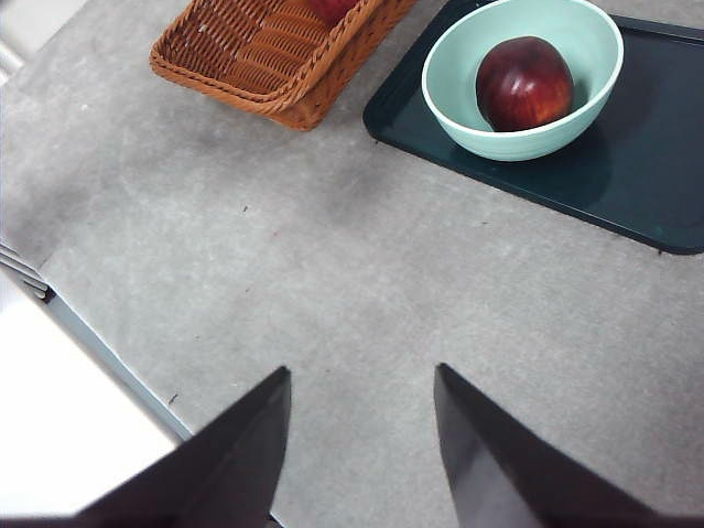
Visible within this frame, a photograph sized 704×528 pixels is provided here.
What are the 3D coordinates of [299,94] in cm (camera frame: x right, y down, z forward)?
(-3.9, -12.6, 37.0)

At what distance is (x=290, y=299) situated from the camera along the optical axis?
360 millimetres

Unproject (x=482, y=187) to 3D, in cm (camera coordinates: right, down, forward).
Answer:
(9.1, -5.4, 34.8)

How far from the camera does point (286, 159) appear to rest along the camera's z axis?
1.401 feet

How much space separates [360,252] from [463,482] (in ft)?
0.869

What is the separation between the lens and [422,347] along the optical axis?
31.0 cm

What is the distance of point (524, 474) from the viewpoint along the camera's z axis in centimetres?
7.5

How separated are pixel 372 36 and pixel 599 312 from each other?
0.965ft

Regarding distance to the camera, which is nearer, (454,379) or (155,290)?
(454,379)

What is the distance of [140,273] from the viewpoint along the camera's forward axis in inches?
16.74

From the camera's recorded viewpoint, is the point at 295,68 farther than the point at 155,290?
Yes

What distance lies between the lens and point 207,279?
15.62 inches

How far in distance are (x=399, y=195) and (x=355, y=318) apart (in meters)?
0.099

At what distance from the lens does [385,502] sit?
0.278m

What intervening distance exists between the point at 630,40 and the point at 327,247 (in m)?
0.266

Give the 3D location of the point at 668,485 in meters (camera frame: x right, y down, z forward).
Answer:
(0.152, 0.107, 0.237)

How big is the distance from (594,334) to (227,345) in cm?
24.2

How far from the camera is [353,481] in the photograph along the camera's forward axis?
289 millimetres

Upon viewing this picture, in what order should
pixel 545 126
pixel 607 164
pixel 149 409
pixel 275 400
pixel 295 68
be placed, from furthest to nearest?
pixel 295 68, pixel 149 409, pixel 607 164, pixel 545 126, pixel 275 400

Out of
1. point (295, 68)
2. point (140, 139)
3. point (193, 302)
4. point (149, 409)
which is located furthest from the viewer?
point (140, 139)

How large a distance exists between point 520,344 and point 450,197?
0.384 ft

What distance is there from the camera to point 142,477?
76 millimetres
